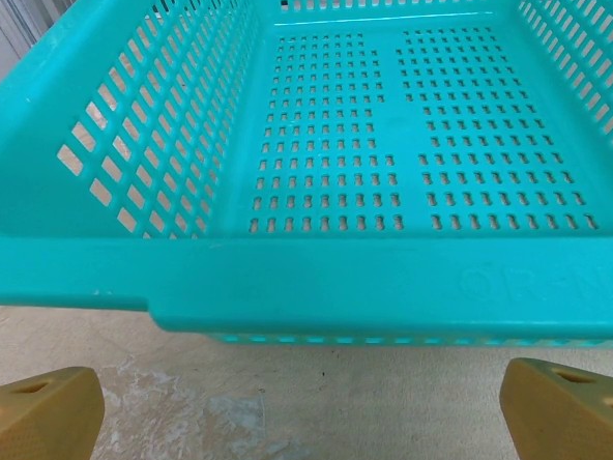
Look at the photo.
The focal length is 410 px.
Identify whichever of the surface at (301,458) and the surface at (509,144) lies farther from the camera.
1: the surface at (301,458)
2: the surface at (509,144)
2: the surface at (509,144)
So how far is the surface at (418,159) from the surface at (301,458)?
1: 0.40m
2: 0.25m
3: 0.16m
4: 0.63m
3: 0.16m
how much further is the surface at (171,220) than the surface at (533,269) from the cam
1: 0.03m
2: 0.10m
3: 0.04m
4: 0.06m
2: 0.10m
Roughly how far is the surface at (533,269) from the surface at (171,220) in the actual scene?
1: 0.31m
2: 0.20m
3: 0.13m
3: 0.13m
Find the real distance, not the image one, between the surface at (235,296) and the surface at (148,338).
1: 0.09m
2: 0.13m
2: 0.13m
